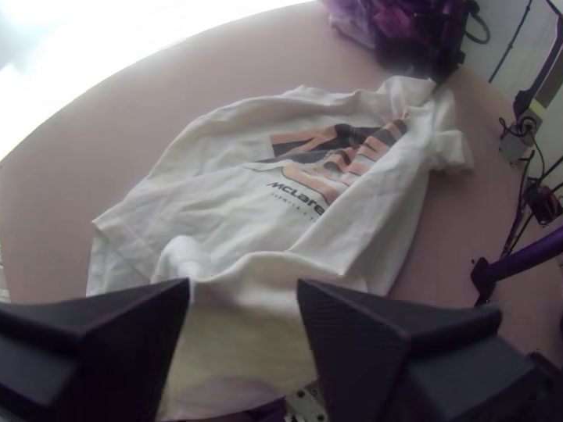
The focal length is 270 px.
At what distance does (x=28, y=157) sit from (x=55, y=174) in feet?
0.401

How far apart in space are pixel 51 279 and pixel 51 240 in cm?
6.1

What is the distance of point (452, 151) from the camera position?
0.348 metres

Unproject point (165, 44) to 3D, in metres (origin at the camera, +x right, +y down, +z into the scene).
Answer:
(-0.259, -0.401, 0.506)

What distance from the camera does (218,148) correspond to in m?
0.359

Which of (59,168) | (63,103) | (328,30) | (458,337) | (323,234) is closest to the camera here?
(458,337)

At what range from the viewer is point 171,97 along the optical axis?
414 millimetres

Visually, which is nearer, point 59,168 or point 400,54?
point 59,168

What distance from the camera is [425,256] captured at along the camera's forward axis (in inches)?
12.71

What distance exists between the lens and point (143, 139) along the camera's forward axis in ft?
1.216

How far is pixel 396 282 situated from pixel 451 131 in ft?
0.837

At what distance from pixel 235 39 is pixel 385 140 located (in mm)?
401

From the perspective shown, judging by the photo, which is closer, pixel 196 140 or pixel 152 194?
pixel 152 194

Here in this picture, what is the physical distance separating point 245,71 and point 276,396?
50.3 cm

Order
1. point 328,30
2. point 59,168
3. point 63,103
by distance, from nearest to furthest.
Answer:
point 59,168 < point 63,103 < point 328,30

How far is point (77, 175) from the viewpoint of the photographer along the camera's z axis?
0.337 metres

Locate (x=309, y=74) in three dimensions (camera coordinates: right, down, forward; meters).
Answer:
(0.059, -0.253, 0.457)

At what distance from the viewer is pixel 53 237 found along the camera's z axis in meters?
0.290

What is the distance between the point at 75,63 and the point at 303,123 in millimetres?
601

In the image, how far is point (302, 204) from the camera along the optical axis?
10.76 inches

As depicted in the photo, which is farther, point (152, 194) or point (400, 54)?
point (400, 54)

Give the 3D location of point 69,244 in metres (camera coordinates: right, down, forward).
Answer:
(-0.294, 0.046, 0.290)

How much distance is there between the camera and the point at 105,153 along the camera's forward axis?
35.7 centimetres
